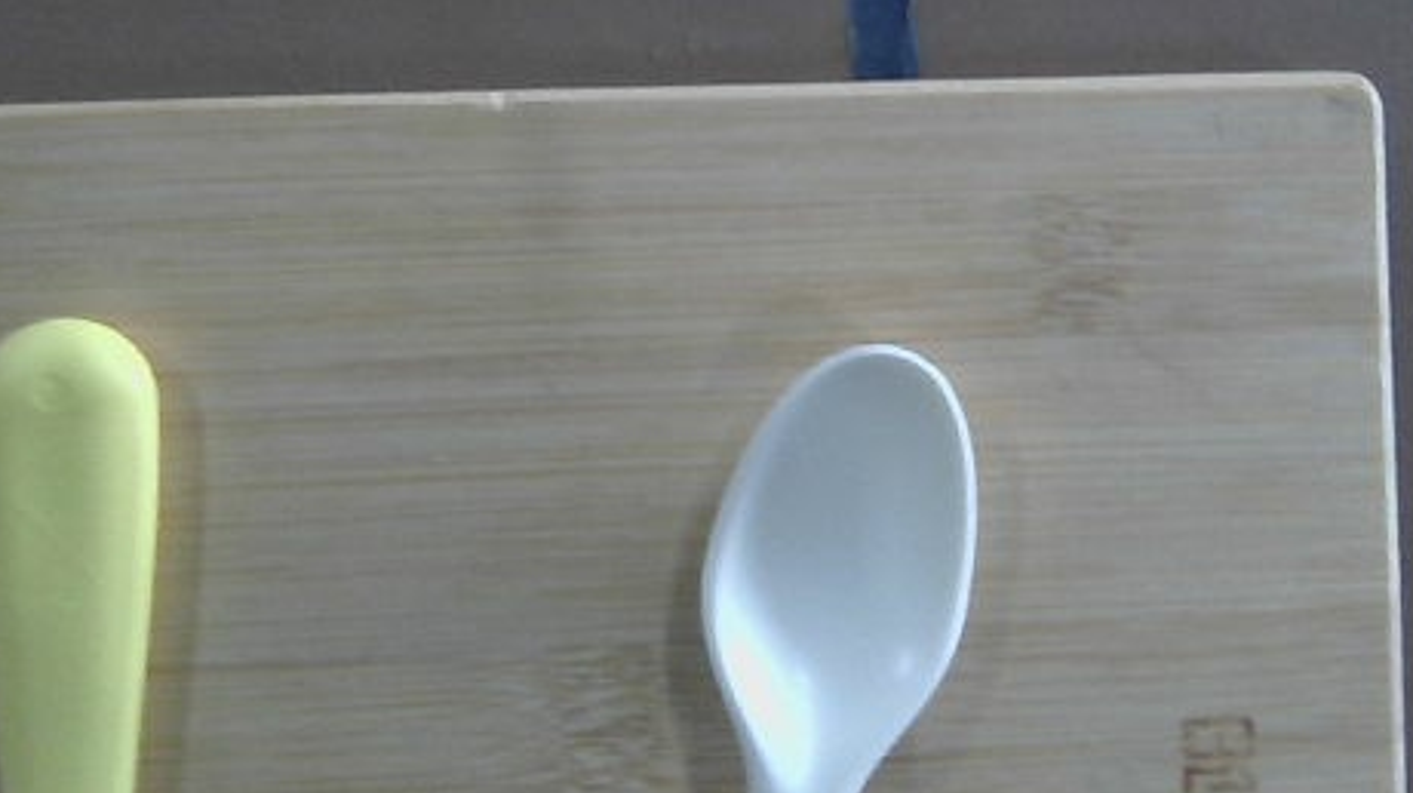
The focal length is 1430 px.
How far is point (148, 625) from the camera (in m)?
0.180
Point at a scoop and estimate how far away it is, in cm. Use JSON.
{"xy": [840, 545], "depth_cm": 18.5}
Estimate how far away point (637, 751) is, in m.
0.185
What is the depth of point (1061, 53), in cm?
20.7
